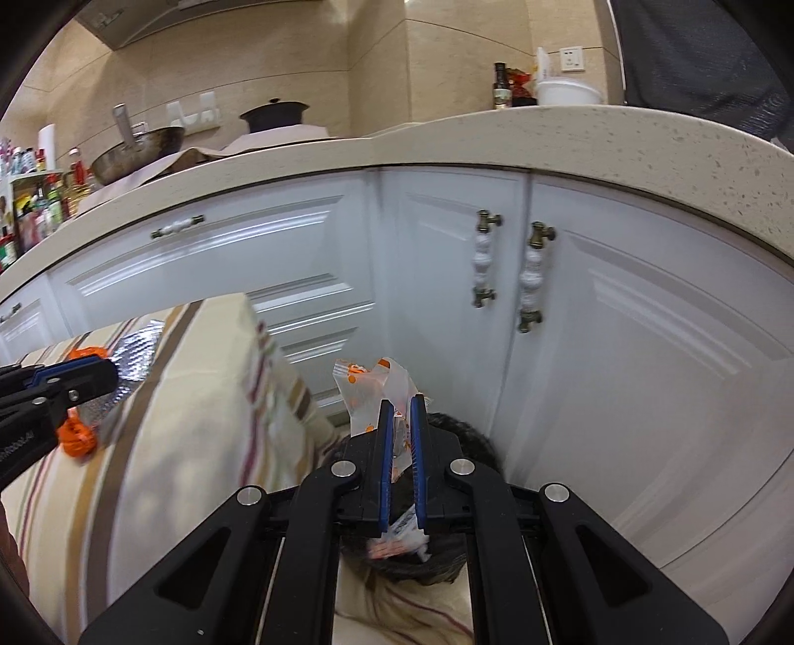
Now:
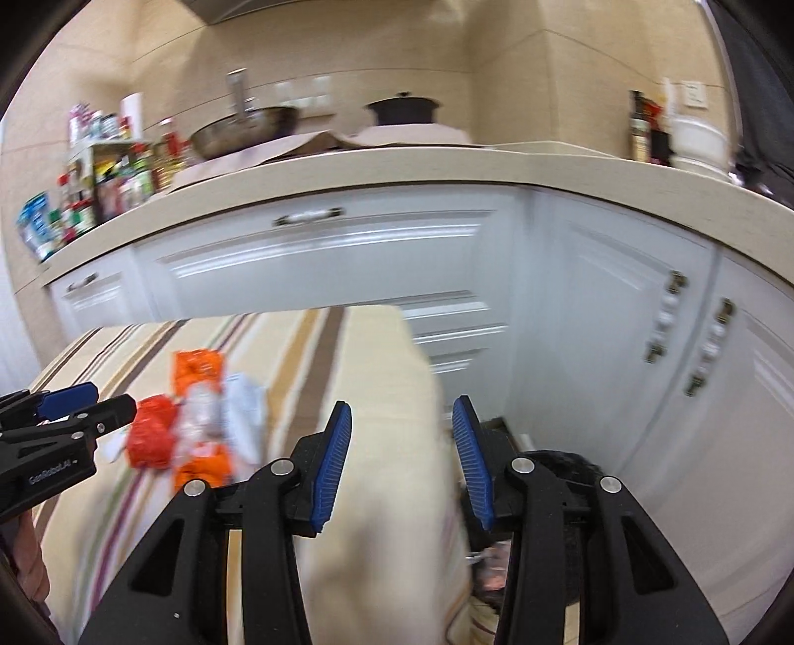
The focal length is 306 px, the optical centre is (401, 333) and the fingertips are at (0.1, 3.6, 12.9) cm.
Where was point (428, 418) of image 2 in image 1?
[233, 372]
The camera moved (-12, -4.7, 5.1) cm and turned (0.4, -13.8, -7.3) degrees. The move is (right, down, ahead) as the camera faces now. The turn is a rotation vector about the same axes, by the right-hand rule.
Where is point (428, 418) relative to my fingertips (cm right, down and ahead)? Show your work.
Match in image 1: (233, 372)
Lens distortion: too large to triangulate
Depth by eye ~ 24.3 cm
Right of the camera ~ 2.2 cm
Down from the camera ~ 7.0 cm
From the fingertips = (right, down, depth) - fingertips = (2.2, 7.0, 24.3) - (0.1, 3.6, 12.9) = (2.1, 3.4, 11.4) cm
Between the fingers? no
